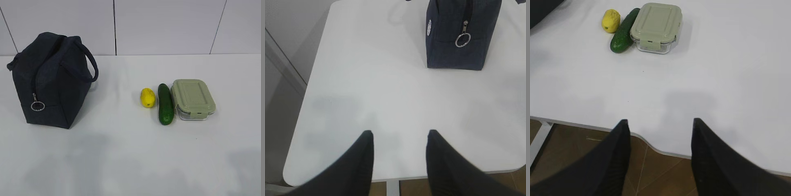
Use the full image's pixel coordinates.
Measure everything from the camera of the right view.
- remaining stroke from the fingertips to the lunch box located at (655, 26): 37 centimeters
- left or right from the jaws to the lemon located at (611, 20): left
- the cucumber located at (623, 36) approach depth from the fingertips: 38 centimeters
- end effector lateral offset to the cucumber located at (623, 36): left by 8 centimeters
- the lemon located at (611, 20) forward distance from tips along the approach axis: 43 centimeters
